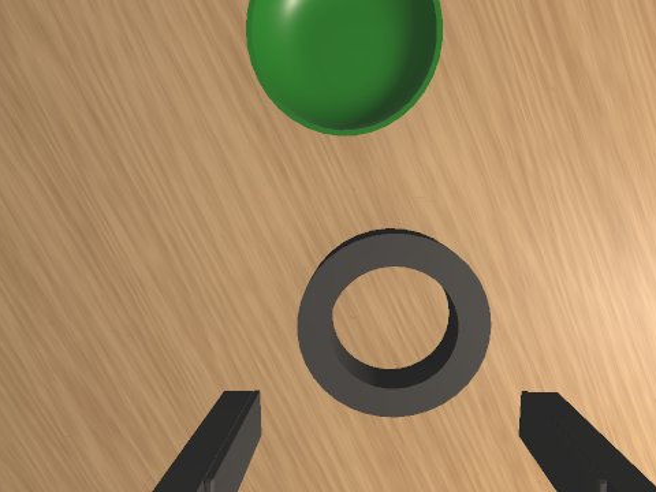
The distance of the bowl located at (345, 59) from the point at (130, 213) is about 16 cm.
Depth-wise, of the bowl located at (345, 59) and the point at (130, 213), the nearer is the bowl located at (345, 59).
distance from the point at (79, 8) to the point at (597, 64) is roughly 30 cm
The vector from the point at (439, 427) to the point at (308, 207) has a length of 17 cm.
The point at (208, 141) lies at a distance from the point at (448, 22) of about 16 cm.
